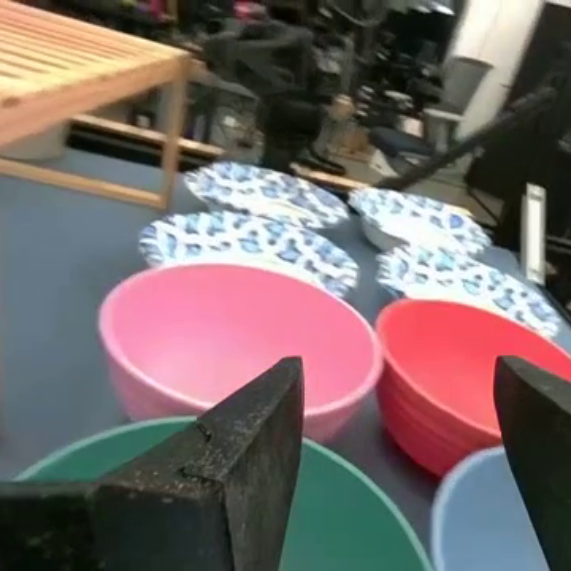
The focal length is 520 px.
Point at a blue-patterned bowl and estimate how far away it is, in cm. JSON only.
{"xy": [224, 237], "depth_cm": 49.3}
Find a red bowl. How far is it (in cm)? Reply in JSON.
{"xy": [446, 340], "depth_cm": 38.2}
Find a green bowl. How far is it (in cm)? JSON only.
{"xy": [351, 533], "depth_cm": 21.2}
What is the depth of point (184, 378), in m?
0.316
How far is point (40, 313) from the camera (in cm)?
35.3
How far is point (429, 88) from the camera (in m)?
2.164
